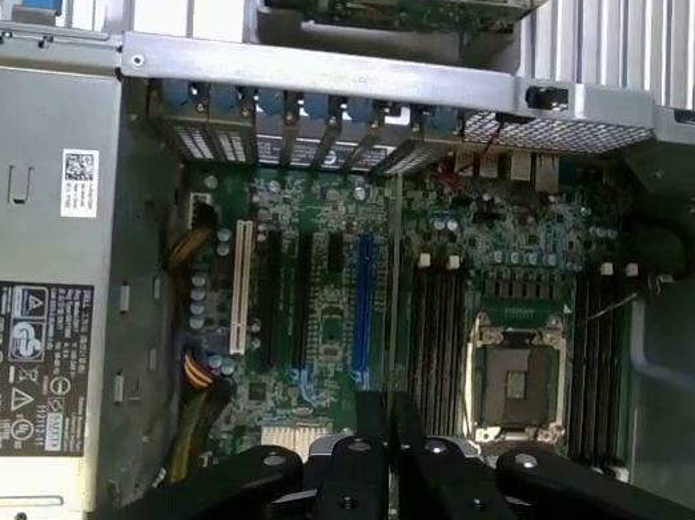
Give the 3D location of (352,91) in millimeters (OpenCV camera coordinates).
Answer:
(2, -68, 208)

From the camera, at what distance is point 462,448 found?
111 mm

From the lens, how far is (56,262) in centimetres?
19.4

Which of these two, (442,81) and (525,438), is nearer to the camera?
(442,81)

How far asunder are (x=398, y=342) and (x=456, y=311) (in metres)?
0.05

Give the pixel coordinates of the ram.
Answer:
[392, 310]

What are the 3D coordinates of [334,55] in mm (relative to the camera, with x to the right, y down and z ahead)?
(-5, -81, 206)

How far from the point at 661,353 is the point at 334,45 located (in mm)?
319

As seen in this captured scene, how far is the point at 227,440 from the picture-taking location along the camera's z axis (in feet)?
1.15

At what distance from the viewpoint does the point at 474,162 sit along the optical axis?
0.36 metres

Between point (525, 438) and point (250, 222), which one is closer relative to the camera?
point (250, 222)

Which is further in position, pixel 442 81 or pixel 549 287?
pixel 549 287

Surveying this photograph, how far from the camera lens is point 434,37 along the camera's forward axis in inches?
15.12

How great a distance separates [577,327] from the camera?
38.7cm

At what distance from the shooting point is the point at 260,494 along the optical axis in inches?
3.70

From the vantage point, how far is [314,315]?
14.13 inches

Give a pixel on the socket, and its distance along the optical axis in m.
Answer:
(517, 375), 0.379 m

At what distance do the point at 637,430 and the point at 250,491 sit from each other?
383 mm

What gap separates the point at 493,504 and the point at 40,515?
0.606ft
